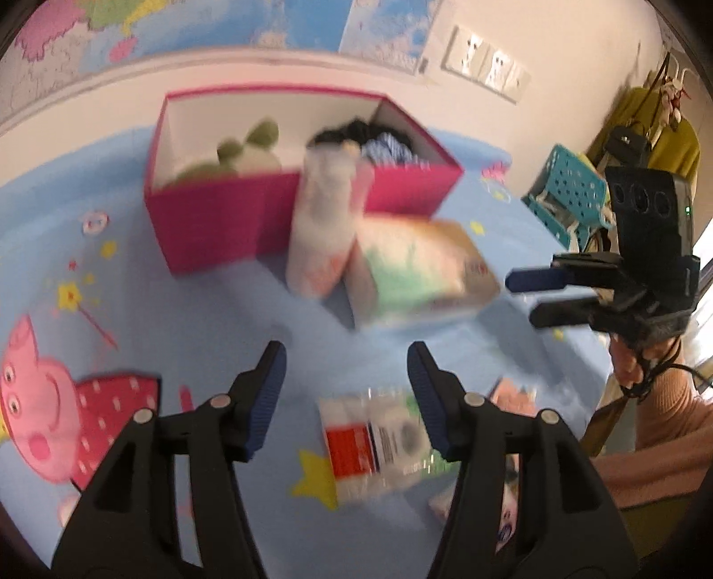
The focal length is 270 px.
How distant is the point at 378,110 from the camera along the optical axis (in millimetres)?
325

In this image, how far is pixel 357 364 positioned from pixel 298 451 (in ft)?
0.254

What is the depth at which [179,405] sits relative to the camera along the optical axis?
0.143m

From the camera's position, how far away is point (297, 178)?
0.171m

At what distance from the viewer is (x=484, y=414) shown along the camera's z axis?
0.068 meters

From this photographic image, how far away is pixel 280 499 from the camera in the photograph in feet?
0.414

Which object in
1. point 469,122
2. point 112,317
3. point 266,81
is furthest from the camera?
point 469,122

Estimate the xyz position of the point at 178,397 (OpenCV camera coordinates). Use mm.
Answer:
(-112, 78, 146)

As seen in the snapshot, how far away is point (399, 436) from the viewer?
0.533 feet

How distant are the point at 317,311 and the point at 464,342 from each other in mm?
137

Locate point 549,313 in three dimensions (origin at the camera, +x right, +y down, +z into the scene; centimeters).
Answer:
(11.5, 1.8, 12.3)

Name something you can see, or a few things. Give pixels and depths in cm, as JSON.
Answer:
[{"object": "green plush", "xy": [241, 151], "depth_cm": 20.5}, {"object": "pink box", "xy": [223, 213], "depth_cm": 17.2}, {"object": "tissue pack", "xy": [418, 272], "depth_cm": 19.2}, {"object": "small packet", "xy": [378, 441], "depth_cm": 16.0}, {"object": "blue cartoon cloth", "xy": [186, 321], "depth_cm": 18.1}, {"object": "pale bottle", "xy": [325, 222], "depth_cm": 16.7}]

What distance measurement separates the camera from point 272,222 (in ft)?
0.657

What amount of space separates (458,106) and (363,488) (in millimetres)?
564

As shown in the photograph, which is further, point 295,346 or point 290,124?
point 290,124

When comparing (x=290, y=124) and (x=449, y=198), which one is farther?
(x=449, y=198)

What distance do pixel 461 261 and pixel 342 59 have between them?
0.994ft

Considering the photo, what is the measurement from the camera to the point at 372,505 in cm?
13.5
